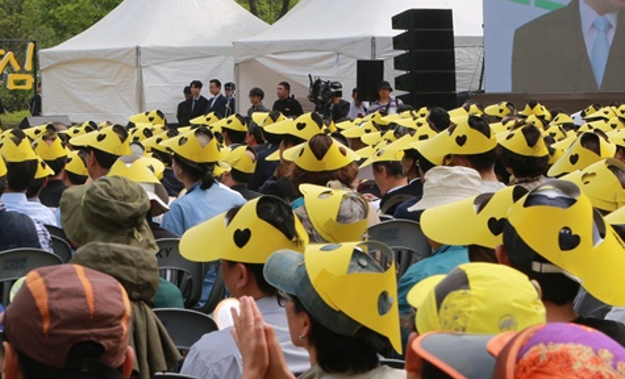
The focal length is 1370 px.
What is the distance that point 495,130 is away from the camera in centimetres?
1165

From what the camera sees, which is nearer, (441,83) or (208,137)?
(208,137)

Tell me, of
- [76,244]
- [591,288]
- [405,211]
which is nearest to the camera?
[591,288]

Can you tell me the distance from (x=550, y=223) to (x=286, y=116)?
9.84 m

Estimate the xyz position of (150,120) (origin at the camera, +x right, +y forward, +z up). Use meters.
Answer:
(-2.10, 17.70, 0.90)

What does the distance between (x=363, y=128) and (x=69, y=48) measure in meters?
17.9

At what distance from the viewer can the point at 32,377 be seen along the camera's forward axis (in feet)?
8.84

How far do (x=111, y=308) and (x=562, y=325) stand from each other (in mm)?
967

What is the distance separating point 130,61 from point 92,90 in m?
1.54

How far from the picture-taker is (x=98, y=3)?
44178 millimetres

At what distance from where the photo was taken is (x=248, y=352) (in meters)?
3.64

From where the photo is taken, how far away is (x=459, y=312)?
304cm

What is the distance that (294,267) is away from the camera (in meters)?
3.69

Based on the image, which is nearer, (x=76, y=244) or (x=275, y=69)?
(x=76, y=244)

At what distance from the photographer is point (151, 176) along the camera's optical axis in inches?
336

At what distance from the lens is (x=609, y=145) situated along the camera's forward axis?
10.8 meters

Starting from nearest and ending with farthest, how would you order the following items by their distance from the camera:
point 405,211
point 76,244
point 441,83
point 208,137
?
point 76,244 < point 405,211 < point 208,137 < point 441,83

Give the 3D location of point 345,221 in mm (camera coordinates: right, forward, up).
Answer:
(138, 5807, -137)

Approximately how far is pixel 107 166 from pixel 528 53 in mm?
17841

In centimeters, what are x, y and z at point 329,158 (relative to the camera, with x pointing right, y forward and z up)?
(11, 870, 20)

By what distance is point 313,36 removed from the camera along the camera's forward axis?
27.7 meters

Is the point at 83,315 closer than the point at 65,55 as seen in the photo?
Yes

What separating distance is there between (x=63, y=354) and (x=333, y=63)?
2478 centimetres
